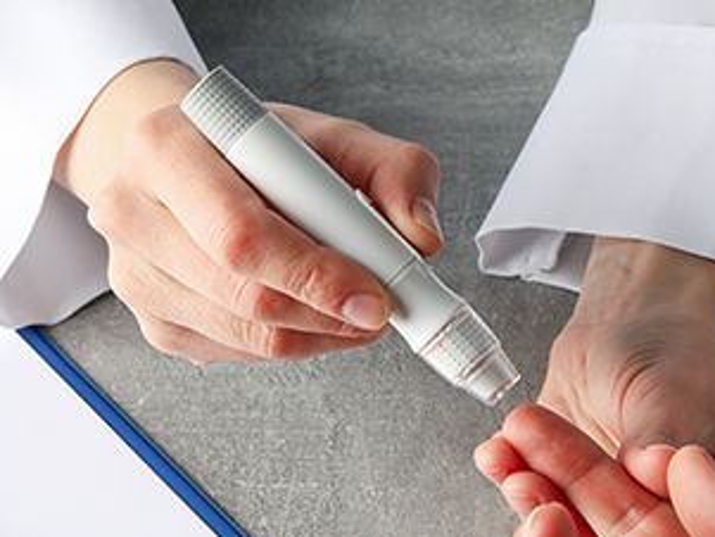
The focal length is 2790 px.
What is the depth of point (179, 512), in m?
0.807
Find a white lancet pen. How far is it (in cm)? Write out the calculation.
Position in the image: (350, 234)
Opposite edges: (200, 81), (507, 390)
Size in the image = sqrt((507 - 200)^2 + (390 - 81)^2) = 436 px
Actual size ≈ 11.3 cm
Distance = focal length * actual size / size in the image = 2790 * 11.3 / 436 = 72.3 cm
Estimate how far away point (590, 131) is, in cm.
85.0
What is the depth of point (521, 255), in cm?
86.5
